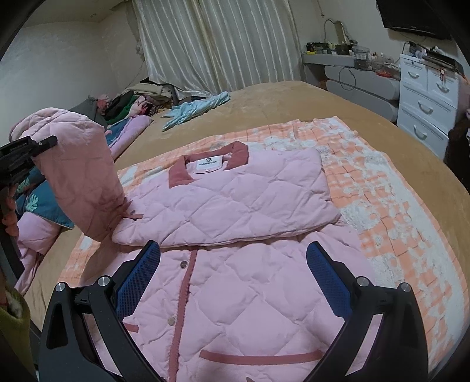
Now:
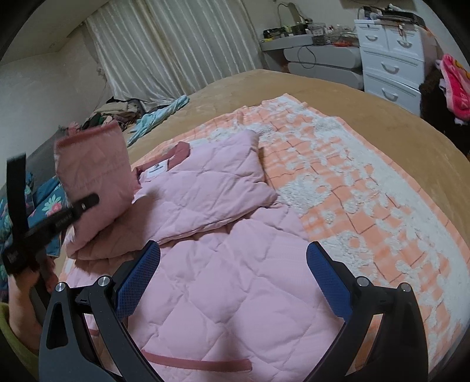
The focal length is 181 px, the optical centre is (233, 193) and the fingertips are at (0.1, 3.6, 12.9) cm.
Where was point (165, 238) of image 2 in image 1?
[236, 239]
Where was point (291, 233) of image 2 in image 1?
[355, 249]
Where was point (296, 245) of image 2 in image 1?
[358, 259]
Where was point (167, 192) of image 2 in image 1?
[234, 191]
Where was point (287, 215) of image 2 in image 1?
[350, 233]
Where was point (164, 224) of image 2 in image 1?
[234, 224]
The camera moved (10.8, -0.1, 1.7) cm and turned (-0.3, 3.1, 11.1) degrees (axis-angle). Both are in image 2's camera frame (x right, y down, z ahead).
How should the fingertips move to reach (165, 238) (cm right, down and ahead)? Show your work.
In image 1: (236, 239)
Lens distortion: too large to triangulate
Estimated depth ≈ 25.6 cm
Right of the camera ≈ -10.5 cm
Down from the camera ≈ 7.0 cm
Offset = (right, down, depth) − fingertips = (-10.5, 7.0, 25.6) − (0.1, 3.6, 12.9) = (-10.6, 3.4, 12.7) cm
Between the fingers? no
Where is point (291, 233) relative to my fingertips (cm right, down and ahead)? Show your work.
In image 1: (355, 249)
Lens distortion: too large to triangulate
Estimated depth ≈ 20.0 cm
Right of the camera ≈ 6.8 cm
Down from the camera ≈ 4.7 cm
Offset = (right, down, depth) − fingertips = (6.8, 4.7, 20.0) − (0.1, 3.6, 12.9) = (6.7, 1.1, 7.1) cm
Between the fingers? no
